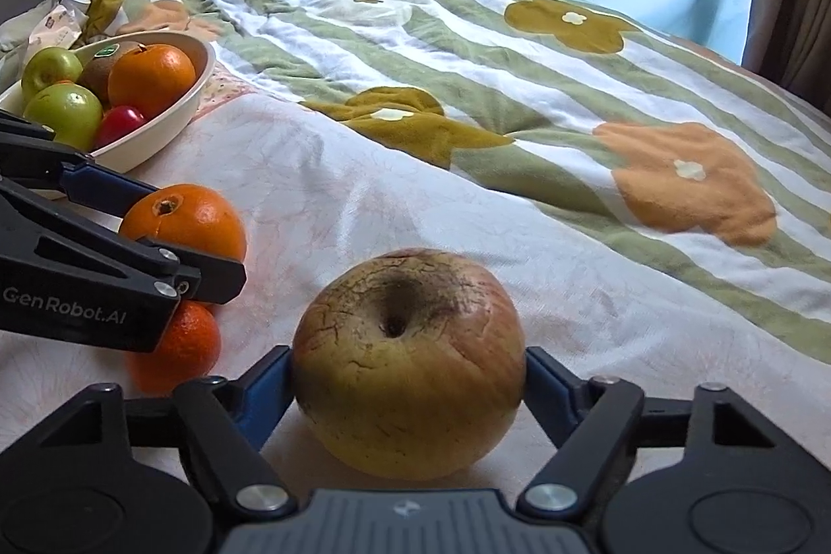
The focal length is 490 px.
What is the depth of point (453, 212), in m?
0.252
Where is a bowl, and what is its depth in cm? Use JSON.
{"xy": [132, 150], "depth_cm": 24.3}
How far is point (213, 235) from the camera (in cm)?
18.1
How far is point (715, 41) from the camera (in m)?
1.116
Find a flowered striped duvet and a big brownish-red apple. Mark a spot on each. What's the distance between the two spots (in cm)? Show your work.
Flowered striped duvet: at (653, 147), depth ~ 62.3 cm
Big brownish-red apple: at (407, 352), depth ~ 11.1 cm
Difference across the image ~ 38.4 cm
Depth difference = 62.3 - 11.1 = 51.2 cm
Total distance = sqrt(difference across the image**2 + depth difference**2) = sqrt(38.4**2 + 51.2**2) = 64.0 cm
